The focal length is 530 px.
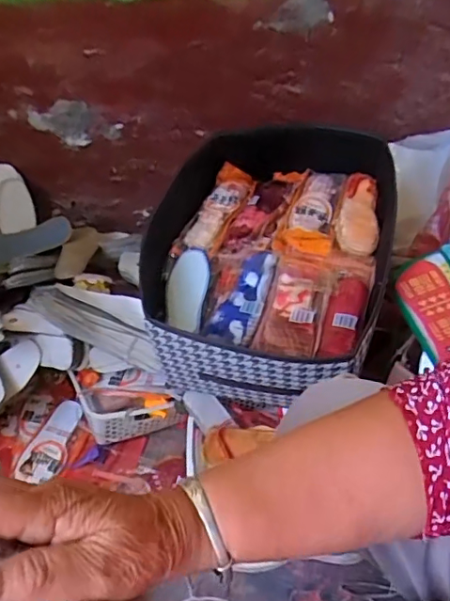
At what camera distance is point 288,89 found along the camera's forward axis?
42.32 inches

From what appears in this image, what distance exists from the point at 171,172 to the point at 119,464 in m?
0.644

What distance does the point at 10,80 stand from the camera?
1.025m

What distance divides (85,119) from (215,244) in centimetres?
43.3

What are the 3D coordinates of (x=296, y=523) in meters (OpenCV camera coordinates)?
(0.041, 0.129, 0.300)

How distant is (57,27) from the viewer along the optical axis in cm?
95.7

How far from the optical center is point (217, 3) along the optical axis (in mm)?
956

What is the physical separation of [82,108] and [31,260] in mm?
322

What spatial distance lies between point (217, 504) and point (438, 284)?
0.542 meters

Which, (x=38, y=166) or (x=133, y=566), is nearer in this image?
(x=133, y=566)

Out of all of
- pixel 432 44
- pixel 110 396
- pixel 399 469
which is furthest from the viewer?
pixel 432 44

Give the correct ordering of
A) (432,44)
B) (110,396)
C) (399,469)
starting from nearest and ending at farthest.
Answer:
(399,469), (110,396), (432,44)

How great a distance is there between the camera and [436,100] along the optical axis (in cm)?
110.6

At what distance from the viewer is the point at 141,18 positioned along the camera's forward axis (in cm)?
94.9

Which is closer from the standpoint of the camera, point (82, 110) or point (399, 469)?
point (399, 469)

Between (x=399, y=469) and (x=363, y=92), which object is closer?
(x=399, y=469)

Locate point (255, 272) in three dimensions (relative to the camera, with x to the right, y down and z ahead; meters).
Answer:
(0.046, -0.042, 0.805)

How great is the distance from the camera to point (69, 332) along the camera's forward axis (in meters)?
0.861

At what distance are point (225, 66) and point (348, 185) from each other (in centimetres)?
34.5

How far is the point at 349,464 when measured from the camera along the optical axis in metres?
0.319

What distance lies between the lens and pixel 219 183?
975mm

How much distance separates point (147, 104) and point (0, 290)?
18.30 inches

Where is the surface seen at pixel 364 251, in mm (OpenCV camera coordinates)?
(217, -75, 815)
